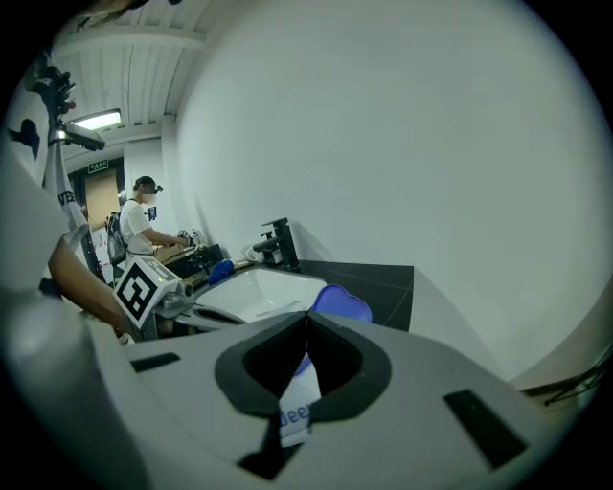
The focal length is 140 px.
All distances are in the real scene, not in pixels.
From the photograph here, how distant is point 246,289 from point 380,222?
568 millimetres

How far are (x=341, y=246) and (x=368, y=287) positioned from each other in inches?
6.63

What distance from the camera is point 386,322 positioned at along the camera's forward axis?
0.669 ft

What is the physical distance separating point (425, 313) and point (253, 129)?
93.1cm

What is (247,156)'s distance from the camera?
1.909 ft

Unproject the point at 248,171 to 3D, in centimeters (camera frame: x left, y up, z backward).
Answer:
(27.5, 32.9, -60.8)

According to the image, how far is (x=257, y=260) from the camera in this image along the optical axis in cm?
65.7

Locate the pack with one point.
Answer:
(298, 407)

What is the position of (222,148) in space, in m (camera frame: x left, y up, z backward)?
(0.500, 0.552, -0.693)

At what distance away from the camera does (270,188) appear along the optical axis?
55.3 centimetres

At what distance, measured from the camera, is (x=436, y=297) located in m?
0.31

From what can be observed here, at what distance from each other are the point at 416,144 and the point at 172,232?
2.52m

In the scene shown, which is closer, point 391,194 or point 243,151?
point 391,194

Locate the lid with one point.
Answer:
(340, 303)

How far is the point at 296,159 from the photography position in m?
0.44

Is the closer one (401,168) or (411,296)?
(411,296)

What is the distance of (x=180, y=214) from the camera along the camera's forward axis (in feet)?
5.33

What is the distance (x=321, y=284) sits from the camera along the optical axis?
387 millimetres

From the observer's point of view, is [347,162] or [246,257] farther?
[246,257]
